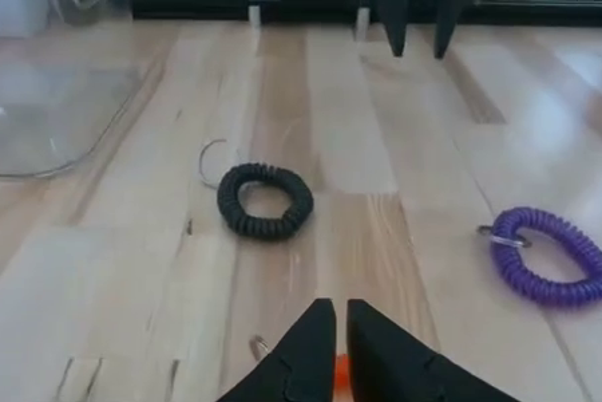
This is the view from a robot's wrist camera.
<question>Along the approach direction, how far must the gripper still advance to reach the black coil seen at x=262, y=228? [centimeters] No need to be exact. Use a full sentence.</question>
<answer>In the pointing direction, the distance still to close between the jaws and the black coil seen at x=262, y=228 is 9 centimeters.</answer>
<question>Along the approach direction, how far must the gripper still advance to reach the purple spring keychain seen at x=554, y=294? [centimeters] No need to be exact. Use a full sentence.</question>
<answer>In the pointing direction, the distance still to close between the jaws and the purple spring keychain seen at x=554, y=294 is 5 centimeters.</answer>
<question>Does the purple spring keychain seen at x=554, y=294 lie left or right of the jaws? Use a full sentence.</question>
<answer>To center on the purple spring keychain seen at x=554, y=294, the arm must translate right.</answer>
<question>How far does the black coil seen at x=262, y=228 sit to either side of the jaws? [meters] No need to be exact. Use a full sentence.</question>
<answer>The TCP must translate sideways to align with the black coil seen at x=262, y=228, by 0.03 meters to the left.</answer>
